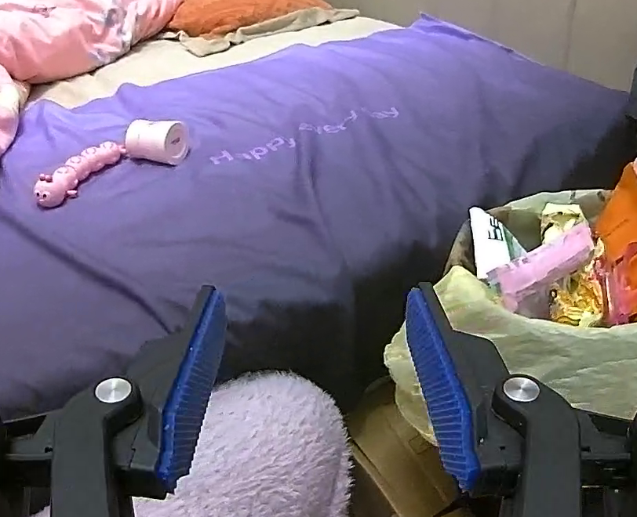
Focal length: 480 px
1. what depth is pixel (x=398, y=102) at
1) 66.0 cm
2) 31.6 cm
3) 137.7 cm
1)
2. Tell me by how much pixel (x=341, y=13) is farther from the camera than pixel (x=44, y=262).
1) 75.4 cm
2) 124.1 cm
3) 45.8 cm
4) 27.8 cm
1)
3. From the camera's point of view, is pixel (x=210, y=508) more than 40 cm away?
1) Yes
2) No
2)
4. What is the depth value of pixel (x=270, y=242)?
1) 41.7 cm
2) 68.7 cm
1)
